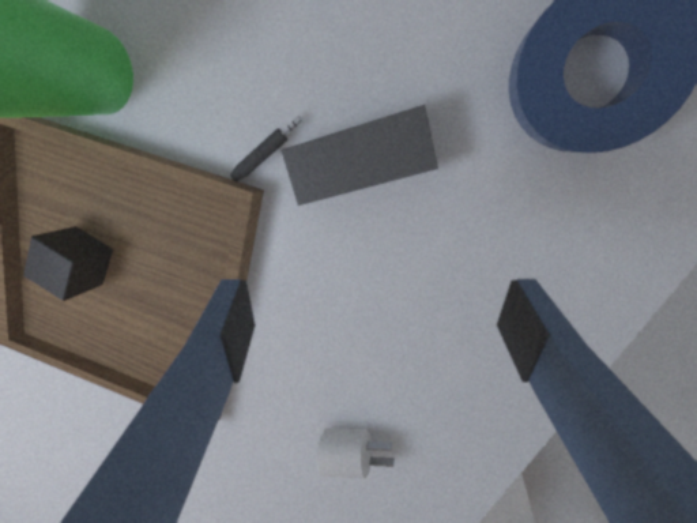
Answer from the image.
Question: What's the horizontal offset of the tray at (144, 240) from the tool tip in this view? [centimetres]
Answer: 14.5 cm left

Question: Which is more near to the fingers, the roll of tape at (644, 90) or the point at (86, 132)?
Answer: The roll of tape at (644, 90)

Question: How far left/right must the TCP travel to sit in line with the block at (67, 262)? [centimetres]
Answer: 18.1 cm left

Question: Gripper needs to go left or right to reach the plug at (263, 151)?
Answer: Left

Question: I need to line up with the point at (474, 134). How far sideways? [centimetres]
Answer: 5.5 cm right

